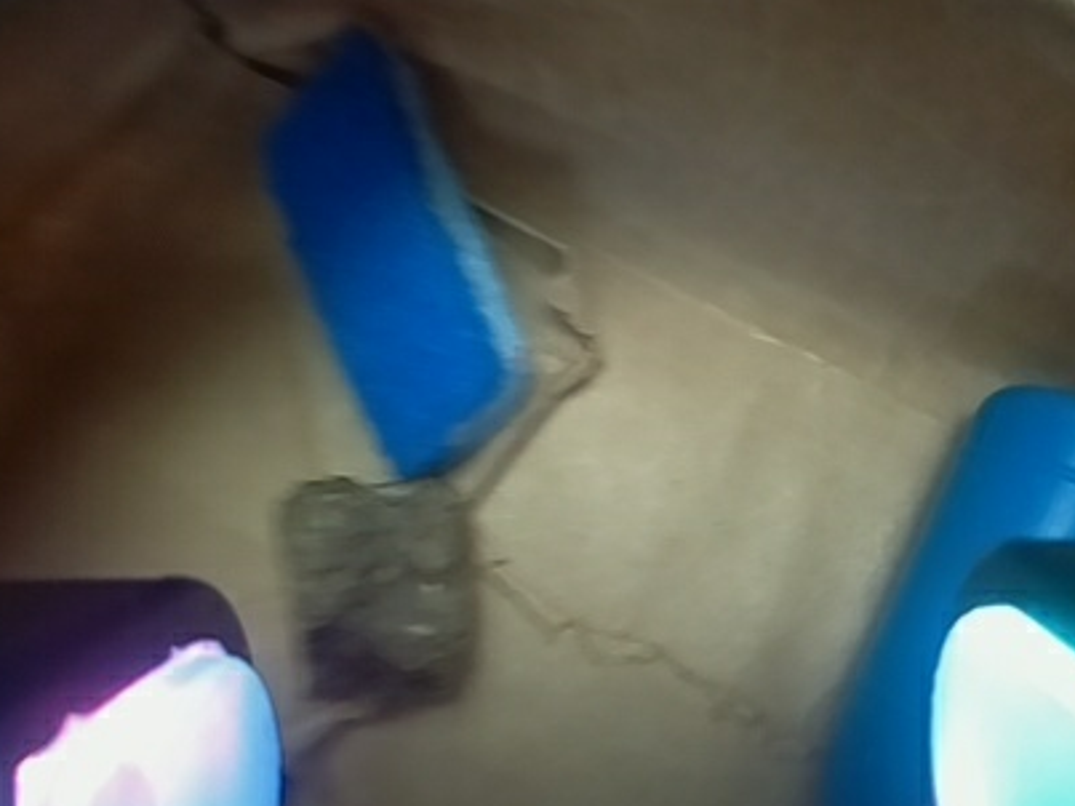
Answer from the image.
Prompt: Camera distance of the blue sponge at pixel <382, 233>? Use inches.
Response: 5.8

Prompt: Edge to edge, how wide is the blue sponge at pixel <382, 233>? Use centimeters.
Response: 3.0

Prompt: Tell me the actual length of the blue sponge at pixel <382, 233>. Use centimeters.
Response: 7.1

